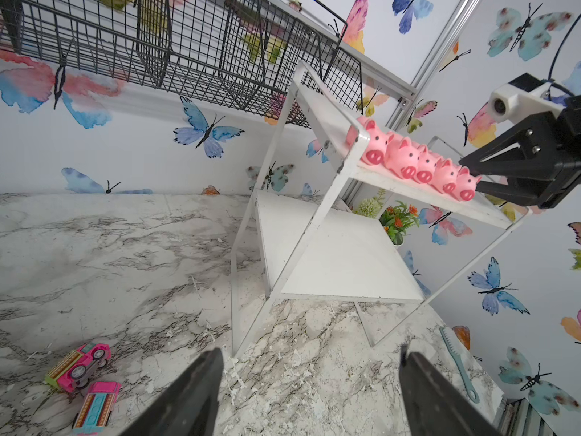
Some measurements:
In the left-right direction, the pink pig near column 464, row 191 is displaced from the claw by 164 millimetres right.
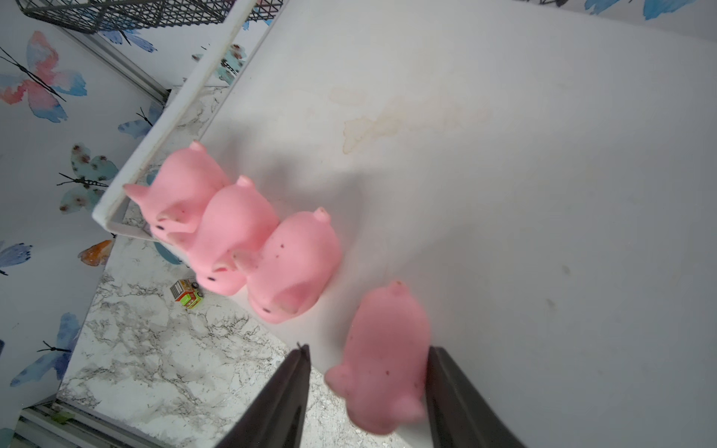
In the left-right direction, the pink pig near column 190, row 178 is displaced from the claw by 81 millimetres left.
